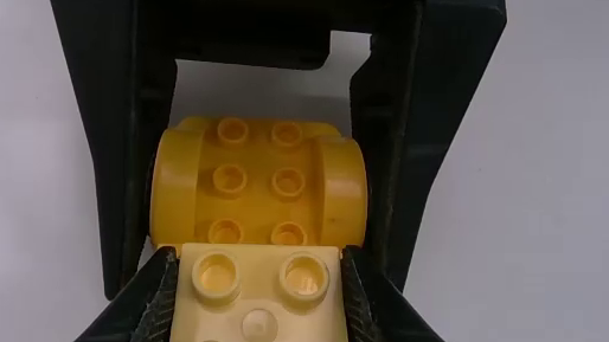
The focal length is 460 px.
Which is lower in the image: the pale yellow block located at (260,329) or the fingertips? the pale yellow block located at (260,329)
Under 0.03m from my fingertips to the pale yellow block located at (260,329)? yes
